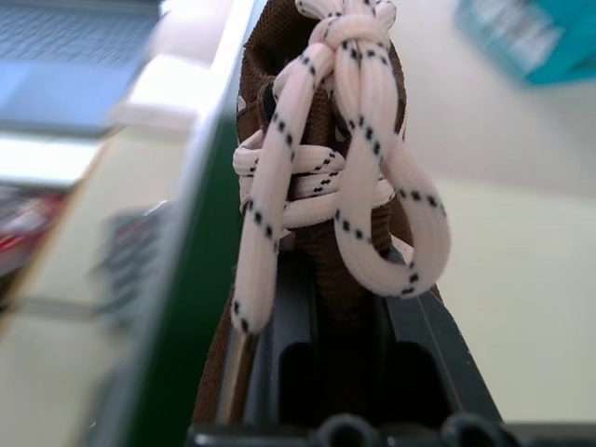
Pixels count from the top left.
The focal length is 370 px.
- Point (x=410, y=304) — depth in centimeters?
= 6.3
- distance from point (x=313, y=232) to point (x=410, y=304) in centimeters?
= 2.1
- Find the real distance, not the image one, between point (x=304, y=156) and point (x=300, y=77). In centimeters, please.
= 1.4
